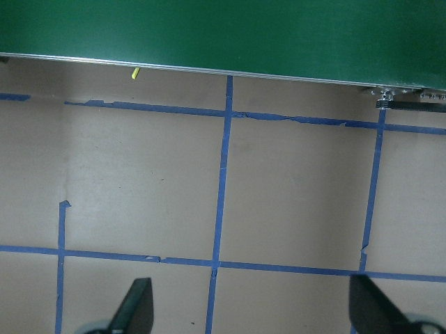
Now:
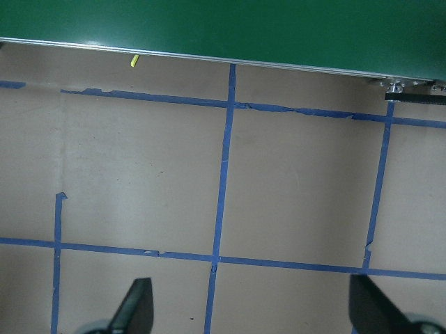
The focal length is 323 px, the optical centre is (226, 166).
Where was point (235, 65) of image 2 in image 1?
[231, 76]
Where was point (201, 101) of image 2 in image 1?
[199, 111]
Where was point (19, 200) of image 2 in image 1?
[24, 209]
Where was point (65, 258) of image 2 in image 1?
[69, 265]
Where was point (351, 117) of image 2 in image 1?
[344, 124]
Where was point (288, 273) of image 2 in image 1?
[287, 276]
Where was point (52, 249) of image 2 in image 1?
[56, 256]
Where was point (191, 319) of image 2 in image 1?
[192, 323]
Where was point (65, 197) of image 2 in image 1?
[69, 205]
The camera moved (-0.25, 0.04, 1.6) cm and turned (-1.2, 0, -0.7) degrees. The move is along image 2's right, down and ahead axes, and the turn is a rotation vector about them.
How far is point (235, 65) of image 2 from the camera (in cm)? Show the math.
Match in image 1: (231, 76)
Lens distortion: small
Corrected for the turn = (231, 76) rotated by (1.2, 0, 0.7) degrees = (232, 69)
Parallax in y = 69 - 65 = 4 px, too small to triangulate
Depth by eye: about 47.3 cm
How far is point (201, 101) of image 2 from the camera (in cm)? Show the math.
Match in image 1: (199, 111)
Lens distortion: small
Corrected for the turn = (199, 111) rotated by (1.2, 0, 0.7) degrees = (200, 104)
Parallax in y = 104 - 101 = 3 px, too small to triangulate
Depth by eye: about 48.0 cm
